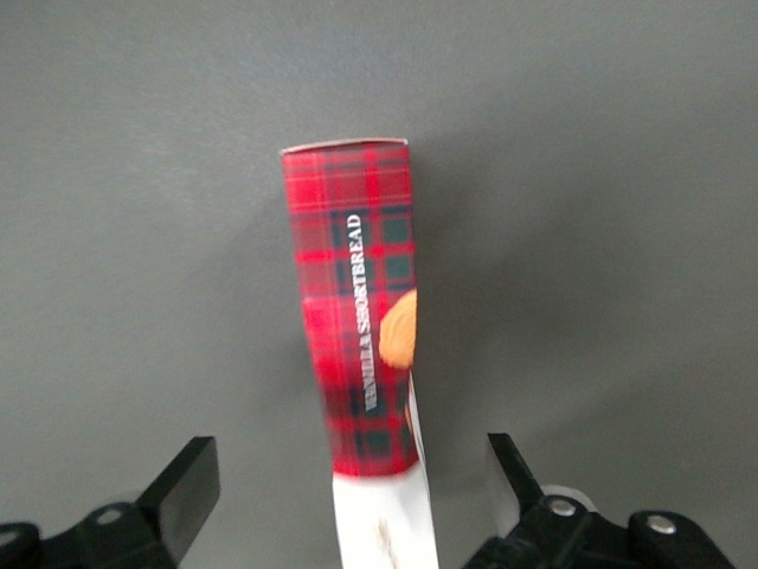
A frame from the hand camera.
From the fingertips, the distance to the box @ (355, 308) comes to 4.6 centimetres.
